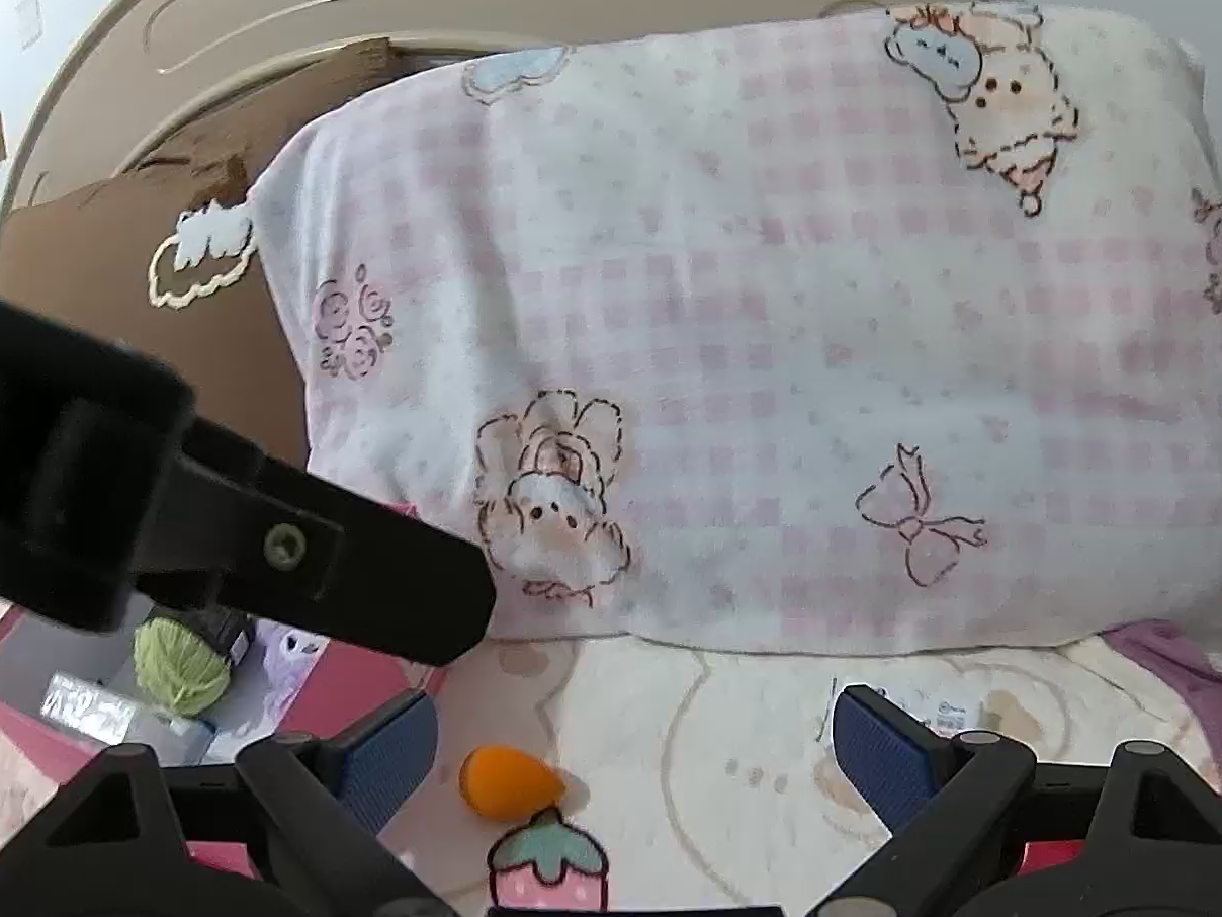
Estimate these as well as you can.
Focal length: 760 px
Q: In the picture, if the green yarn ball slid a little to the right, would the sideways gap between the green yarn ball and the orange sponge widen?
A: No
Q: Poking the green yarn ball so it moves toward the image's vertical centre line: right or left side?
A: Left
